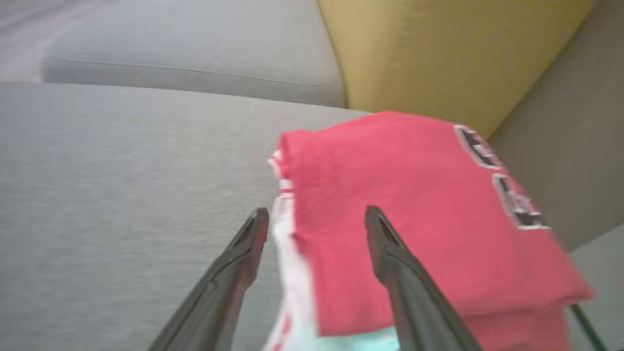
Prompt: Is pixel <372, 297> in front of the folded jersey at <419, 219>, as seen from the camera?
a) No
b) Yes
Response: b

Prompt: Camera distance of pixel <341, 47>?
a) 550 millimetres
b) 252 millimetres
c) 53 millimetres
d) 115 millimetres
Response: a

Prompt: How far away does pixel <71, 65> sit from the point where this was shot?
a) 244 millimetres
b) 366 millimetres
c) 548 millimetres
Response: b

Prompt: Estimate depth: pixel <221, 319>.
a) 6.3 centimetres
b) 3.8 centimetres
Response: a

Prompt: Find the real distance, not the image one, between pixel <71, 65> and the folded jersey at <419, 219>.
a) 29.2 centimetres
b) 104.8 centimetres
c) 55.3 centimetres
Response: c

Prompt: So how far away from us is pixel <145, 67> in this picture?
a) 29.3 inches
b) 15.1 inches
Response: b

